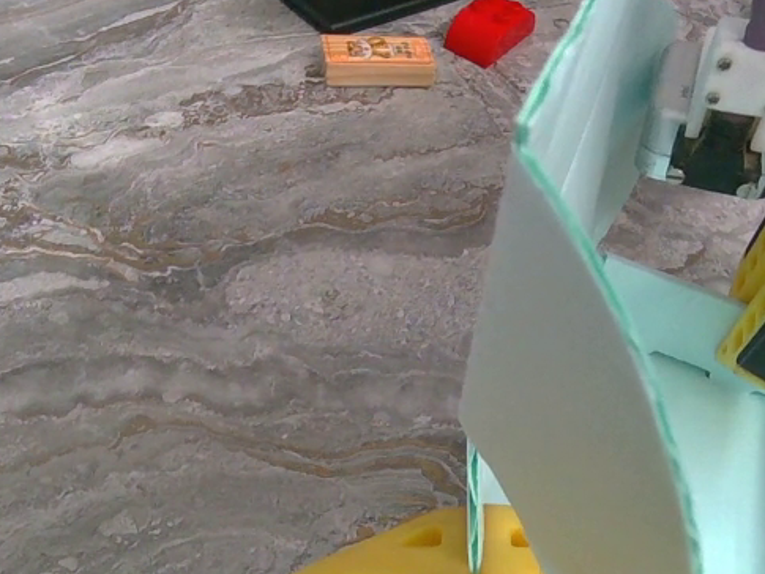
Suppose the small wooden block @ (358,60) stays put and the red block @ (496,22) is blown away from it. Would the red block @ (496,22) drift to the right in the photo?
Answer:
yes
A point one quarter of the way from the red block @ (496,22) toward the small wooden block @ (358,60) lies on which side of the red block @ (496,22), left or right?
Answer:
left
